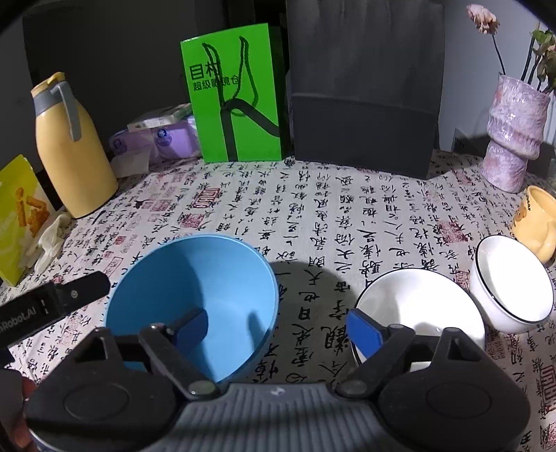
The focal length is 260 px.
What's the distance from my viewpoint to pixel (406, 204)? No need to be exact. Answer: 37 cm
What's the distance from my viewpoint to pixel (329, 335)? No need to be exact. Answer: 24 cm
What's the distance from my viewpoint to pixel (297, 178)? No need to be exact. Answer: 44 cm
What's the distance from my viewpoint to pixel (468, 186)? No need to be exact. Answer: 40 cm
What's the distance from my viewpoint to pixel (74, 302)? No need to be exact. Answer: 14 cm
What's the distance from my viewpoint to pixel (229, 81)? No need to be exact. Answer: 40 cm
